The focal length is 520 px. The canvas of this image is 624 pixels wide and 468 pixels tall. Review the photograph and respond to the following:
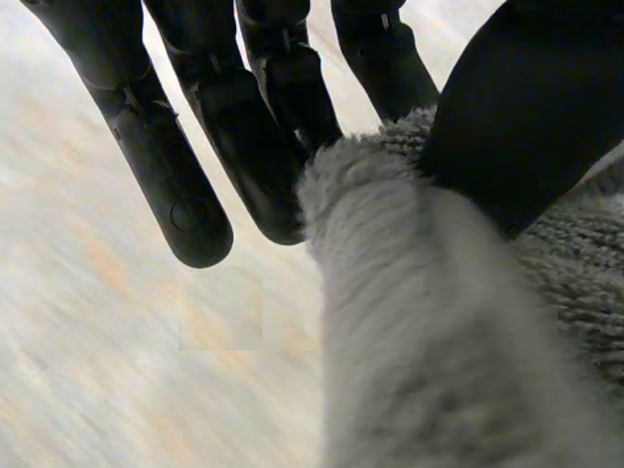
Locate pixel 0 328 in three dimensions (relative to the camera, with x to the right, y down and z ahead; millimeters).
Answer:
(-305, 94, 524)

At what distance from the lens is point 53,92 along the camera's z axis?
0.596m

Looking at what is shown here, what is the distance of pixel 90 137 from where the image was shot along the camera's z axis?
57.7 cm

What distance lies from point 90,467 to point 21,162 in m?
0.323

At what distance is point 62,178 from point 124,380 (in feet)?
0.738

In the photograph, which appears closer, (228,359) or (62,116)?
(228,359)

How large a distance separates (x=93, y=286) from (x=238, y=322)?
152 mm

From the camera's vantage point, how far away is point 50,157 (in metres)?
0.573

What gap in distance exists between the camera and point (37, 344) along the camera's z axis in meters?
0.517

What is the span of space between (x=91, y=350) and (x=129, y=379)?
4.9 cm

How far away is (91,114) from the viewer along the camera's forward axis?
23.13 inches

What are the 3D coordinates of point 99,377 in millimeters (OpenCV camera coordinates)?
(-202, 138, 503)

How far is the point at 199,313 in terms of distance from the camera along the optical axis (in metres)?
0.513

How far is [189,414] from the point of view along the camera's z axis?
0.487 meters

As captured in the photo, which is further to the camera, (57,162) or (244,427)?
(57,162)

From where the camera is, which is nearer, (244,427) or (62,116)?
(244,427)

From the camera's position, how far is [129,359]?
506mm

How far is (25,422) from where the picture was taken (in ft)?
1.630

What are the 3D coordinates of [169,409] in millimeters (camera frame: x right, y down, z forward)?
(-133, 165, 489)

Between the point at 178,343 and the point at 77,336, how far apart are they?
10.1cm

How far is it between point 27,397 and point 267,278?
0.252 m
